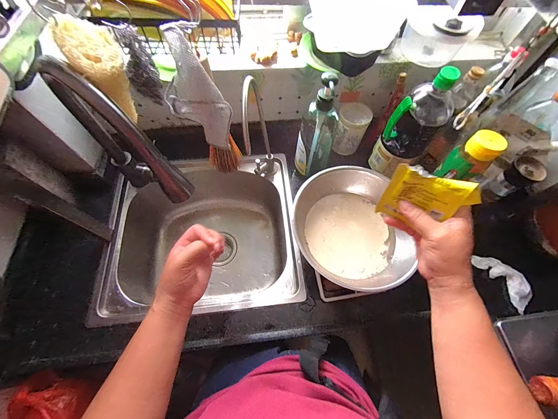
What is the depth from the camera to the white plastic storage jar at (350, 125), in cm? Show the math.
Edge pixels: (356, 102), (347, 155)
Physical span across the view: about 15.4 cm
Apparent span = sqrt((356 - 347)^2 + (155 - 102)^2) = 54 px
Focal length: about 240 px
Depth = focal length * physical span / apparent span = 240 * 15.4 / 54 = 68.4 cm
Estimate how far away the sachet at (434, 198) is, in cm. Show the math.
Edge pixels: (391, 176), (481, 202)
Physical span across the view: about 11.8 cm
Apparent span = sqrt((481 - 391)^2 + (202 - 176)^2) = 94 px
Depth = focal length * physical span / apparent span = 240 * 11.8 / 94 = 30.1 cm
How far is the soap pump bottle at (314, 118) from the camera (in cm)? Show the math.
Edge pixels: (333, 72), (306, 177)
Physical span across the view: about 24.9 cm
Apparent span = sqrt((333 - 306)^2 + (177 - 72)^2) = 108 px
Depth = focal length * physical span / apparent span = 240 * 24.9 / 108 = 55.3 cm
